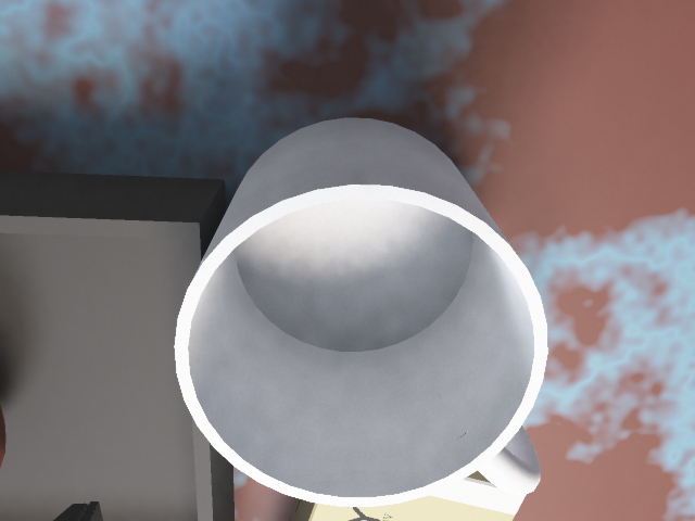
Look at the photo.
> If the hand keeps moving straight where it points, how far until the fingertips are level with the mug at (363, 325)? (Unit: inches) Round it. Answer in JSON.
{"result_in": 5}
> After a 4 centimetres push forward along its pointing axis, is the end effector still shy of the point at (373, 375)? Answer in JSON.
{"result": true}
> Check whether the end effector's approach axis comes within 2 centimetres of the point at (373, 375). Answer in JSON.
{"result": false}
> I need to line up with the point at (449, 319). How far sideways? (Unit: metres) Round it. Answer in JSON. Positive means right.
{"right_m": 0.03}
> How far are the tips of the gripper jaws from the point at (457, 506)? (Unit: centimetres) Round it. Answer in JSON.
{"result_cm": 12}
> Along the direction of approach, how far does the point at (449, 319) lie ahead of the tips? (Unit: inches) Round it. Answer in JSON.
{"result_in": 4}
